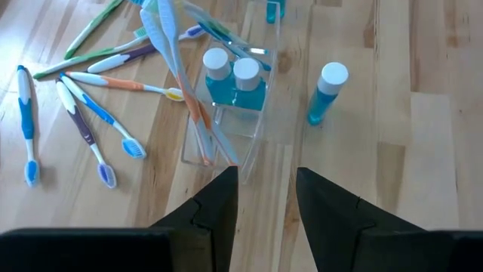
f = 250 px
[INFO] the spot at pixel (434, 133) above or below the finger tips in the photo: above
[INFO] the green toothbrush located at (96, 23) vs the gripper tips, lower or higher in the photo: higher
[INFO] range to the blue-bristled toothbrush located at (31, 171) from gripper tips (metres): 0.321
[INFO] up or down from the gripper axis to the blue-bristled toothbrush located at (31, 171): down
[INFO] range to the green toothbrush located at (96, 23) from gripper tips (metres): 0.386
